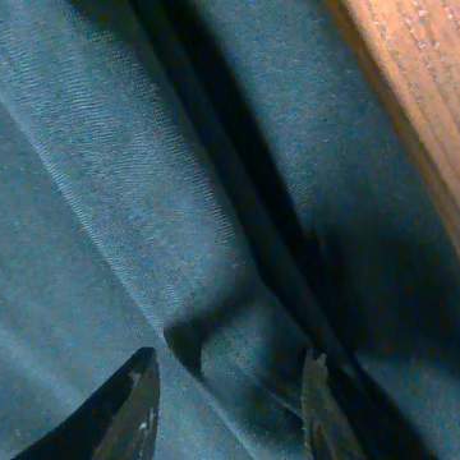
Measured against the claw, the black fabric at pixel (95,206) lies left.
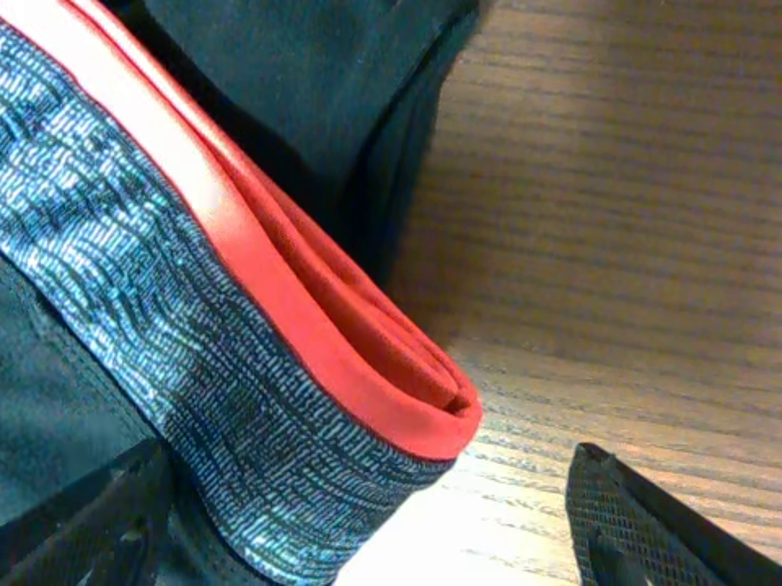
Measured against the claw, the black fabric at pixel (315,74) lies left.
